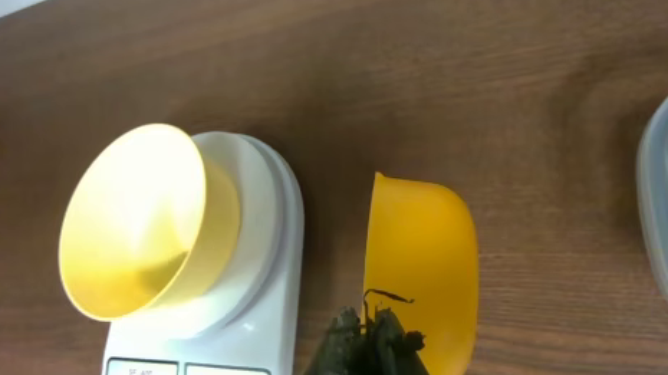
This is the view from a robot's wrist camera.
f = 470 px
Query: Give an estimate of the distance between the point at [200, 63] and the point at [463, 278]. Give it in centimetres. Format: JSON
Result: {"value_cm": 38.6}
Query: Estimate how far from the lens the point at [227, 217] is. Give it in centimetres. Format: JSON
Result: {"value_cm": 29.0}
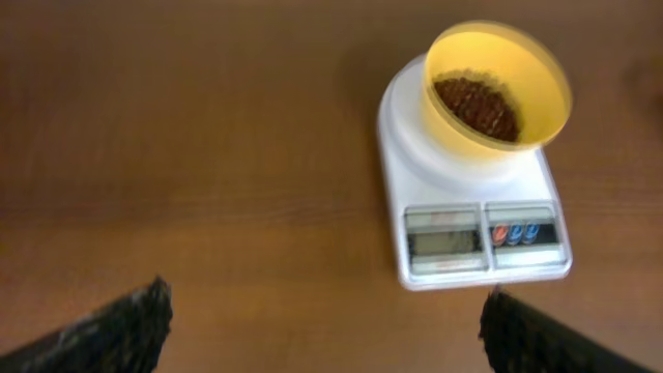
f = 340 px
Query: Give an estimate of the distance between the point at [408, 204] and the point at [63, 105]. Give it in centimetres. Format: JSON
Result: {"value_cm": 32.8}
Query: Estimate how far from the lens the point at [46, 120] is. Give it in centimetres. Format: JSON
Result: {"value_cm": 30.2}
